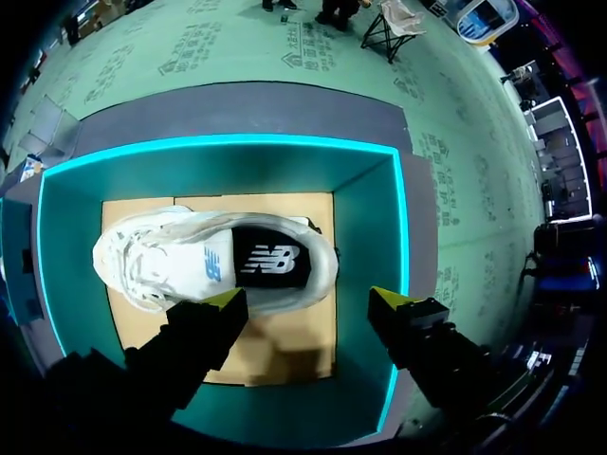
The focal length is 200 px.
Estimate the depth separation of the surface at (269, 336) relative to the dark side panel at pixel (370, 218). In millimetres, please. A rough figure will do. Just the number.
58
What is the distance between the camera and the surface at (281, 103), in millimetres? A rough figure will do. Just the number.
1079
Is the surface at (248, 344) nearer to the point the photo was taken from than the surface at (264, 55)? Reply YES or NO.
YES
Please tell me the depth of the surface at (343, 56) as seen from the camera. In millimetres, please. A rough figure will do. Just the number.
1261
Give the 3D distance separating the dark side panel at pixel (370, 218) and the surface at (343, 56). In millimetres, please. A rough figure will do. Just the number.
1757
